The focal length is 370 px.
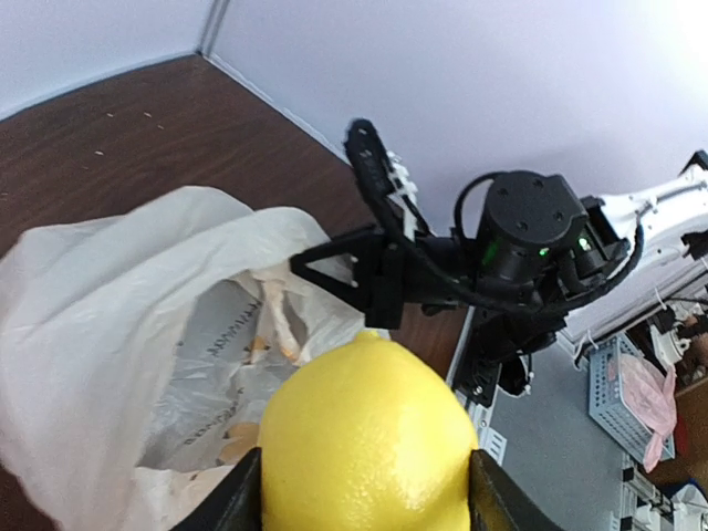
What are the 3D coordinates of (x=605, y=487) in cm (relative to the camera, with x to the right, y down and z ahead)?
(44.8, 38.9, 51.2)

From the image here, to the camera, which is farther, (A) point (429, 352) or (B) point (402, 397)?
(A) point (429, 352)

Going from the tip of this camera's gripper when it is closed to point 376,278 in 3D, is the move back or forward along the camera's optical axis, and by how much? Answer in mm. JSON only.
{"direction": "forward", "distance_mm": 177}

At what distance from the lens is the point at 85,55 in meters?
0.400

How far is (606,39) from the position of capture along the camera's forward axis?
38.9 centimetres

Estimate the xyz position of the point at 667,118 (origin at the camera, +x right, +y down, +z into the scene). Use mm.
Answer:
(476, -247, 411)

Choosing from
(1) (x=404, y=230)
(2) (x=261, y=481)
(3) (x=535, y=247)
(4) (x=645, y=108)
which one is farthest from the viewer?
(4) (x=645, y=108)

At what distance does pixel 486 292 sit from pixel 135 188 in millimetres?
403

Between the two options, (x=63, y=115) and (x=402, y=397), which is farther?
(x=63, y=115)

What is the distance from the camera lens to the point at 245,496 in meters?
0.072

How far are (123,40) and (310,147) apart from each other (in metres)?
0.390

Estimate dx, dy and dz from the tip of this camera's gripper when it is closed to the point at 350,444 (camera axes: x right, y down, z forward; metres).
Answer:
(-0.004, -0.017, -0.018)

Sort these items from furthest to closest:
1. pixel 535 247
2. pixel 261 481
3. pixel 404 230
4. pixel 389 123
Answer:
pixel 389 123
pixel 404 230
pixel 535 247
pixel 261 481

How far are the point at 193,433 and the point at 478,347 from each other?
0.392 m

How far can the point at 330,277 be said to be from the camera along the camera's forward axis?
1.028 ft

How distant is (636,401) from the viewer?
56.6 centimetres

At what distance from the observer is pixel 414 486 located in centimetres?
7.2

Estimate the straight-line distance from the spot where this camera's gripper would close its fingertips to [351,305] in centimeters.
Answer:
21.7

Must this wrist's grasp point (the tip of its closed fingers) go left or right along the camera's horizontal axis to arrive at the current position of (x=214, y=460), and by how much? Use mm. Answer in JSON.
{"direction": "left", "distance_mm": 131}

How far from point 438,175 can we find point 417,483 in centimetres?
62.4

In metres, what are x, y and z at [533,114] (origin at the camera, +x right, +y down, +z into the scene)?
(0.270, -0.257, 0.509)

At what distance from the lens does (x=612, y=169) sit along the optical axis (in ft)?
1.642

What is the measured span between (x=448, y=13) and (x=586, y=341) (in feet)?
2.188

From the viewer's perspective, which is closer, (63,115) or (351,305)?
(351,305)

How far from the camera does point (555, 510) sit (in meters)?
0.430

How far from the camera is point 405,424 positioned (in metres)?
0.079

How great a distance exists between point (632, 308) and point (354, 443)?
2.424ft
